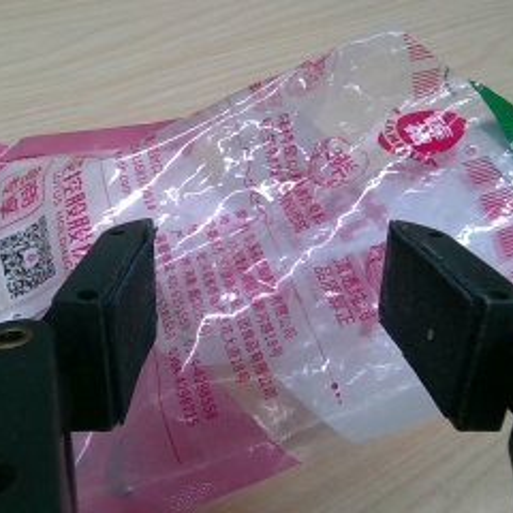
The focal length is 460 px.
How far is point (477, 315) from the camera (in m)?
0.07
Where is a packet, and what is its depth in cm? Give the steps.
Position in the image: (364, 142)
Endpoints: (242, 90), (330, 442)
Size in pixels = √((330 - 242)² + (442 - 90)²) = 363 px
Physical size ≈ 10.7 cm
Distance = focal length · physical size / size in pixels = 460 · 10.7 / 363 = 13.6 cm
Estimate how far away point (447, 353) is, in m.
0.08
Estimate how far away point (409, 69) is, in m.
0.15
